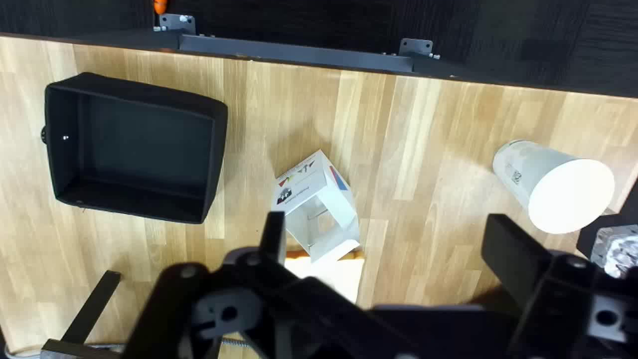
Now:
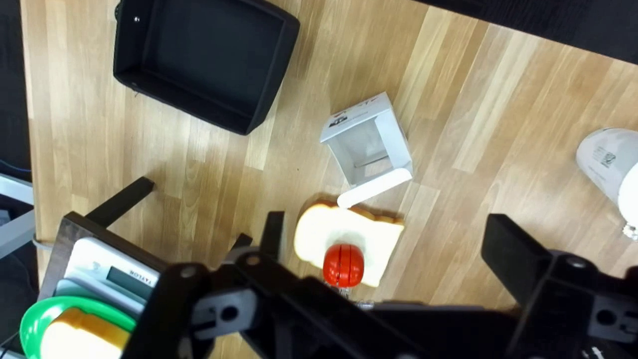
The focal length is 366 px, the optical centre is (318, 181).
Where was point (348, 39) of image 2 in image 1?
[275, 111]
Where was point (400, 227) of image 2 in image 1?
[361, 260]
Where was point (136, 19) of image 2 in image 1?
[65, 137]
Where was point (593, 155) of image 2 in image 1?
[505, 170]
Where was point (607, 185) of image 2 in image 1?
[520, 199]
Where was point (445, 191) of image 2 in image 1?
[392, 219]
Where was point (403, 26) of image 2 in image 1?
[322, 92]
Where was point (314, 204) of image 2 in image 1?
hidden
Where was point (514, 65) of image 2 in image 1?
[425, 106]
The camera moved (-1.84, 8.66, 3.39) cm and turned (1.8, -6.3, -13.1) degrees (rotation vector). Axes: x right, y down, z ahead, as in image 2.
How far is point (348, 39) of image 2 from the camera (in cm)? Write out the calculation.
Same point in image 1: (275, 111)
Lens distortion: small
Corrected for the turn = (275, 111) rotated by (-1.8, 6.3, 13.1) degrees = (331, 120)
Shift in y = 120 - 39 = 81 px
Pixels from centre = 120 - 181 = -61 px
Depth = (focal length · move down - pixels from centre · move ahead) / shift = (366 · 8.66 - (-61) · 3.39) / 81 = (3169.56 - (-206.79)) / 81 = 3376.35 / 81 = 41.7 cm
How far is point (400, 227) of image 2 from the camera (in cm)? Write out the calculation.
Same point in image 1: (361, 260)
Lens distortion: small
Corrected for the turn = (361, 260) rotated by (-1.8, 6.3, 13.1) degrees = (382, 286)
Shift in y = 286 - 227 = 59 px
Pixels from centre = 286 - 181 = 105 px
Depth = (focal length · move down - pixels from centre · move ahead) / shift = (366 · 8.66 - 105 · 3.39) / 59 = (3169.56 - 355.95) / 59 = 2813.61 / 59 = 47.7 cm
